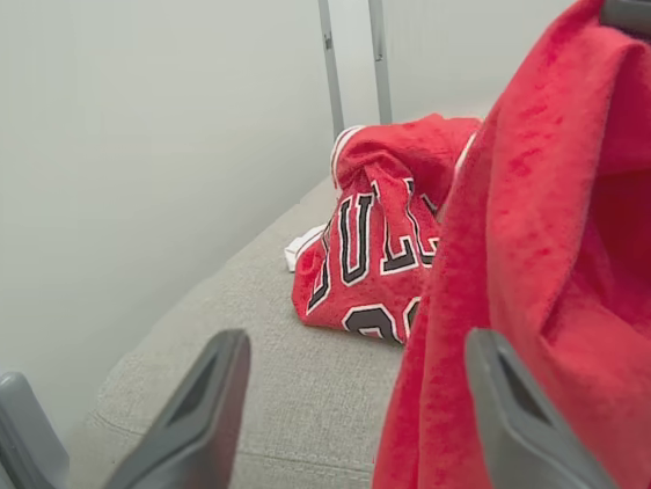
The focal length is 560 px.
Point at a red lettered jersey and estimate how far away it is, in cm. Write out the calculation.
Position in the image: (397, 160)
Edges: (344, 328), (410, 122)
Span in pixels = sqrt((410 - 344)^2 + (328 - 122)^2) = 216 px
True span ≈ 13.9 cm
Distance = focal length * true span / span in pixels = 560 * 13.9 / 216 = 36.0 cm
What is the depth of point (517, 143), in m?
0.153
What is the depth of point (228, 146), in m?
1.013
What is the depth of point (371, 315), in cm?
35.9
